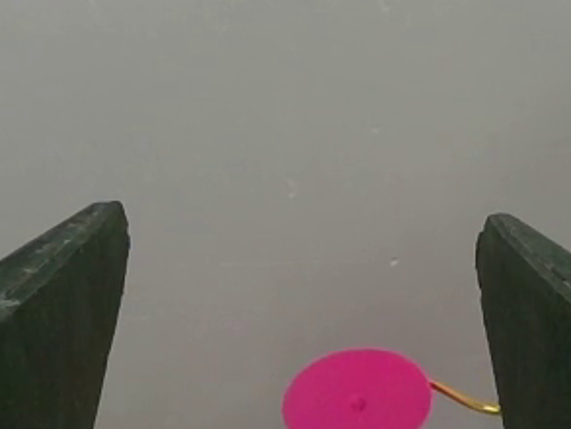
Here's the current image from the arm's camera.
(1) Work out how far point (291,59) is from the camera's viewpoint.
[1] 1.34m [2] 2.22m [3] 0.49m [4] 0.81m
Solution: 3
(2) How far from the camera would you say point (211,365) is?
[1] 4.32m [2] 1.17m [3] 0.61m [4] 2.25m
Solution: 3
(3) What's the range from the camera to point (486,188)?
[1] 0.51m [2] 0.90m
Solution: 1
